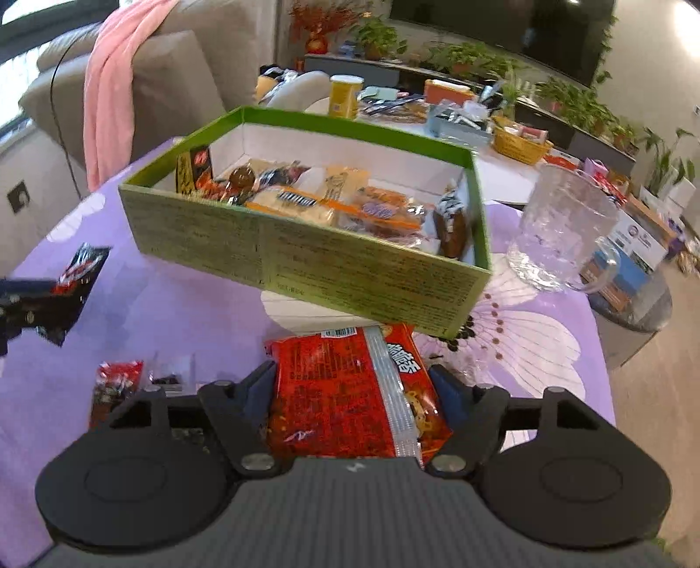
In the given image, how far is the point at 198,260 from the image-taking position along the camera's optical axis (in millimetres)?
230

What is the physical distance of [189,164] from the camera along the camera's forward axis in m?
0.24

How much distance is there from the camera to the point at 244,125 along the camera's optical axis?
344 millimetres

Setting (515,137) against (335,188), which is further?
(515,137)

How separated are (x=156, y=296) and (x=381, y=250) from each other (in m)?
0.17

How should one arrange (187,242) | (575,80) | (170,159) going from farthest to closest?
(575,80), (170,159), (187,242)

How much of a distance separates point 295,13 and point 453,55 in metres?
1.15

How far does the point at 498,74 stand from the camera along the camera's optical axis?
1.72 m

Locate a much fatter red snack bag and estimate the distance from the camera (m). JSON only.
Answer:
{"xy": [350, 393], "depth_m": 0.121}

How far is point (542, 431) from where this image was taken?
6.4 cm

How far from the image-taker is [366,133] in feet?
1.08

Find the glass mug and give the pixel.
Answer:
(564, 236)

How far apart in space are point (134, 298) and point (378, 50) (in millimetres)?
2313

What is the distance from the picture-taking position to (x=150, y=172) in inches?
8.88

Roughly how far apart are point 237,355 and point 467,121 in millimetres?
811

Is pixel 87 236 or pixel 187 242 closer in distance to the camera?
pixel 187 242

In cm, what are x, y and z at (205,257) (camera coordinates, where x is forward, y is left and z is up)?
(22.5, 11.0, 2.5)

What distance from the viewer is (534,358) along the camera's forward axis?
22.1 centimetres

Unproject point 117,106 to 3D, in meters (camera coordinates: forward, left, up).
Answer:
(0.347, 0.369, 0.289)
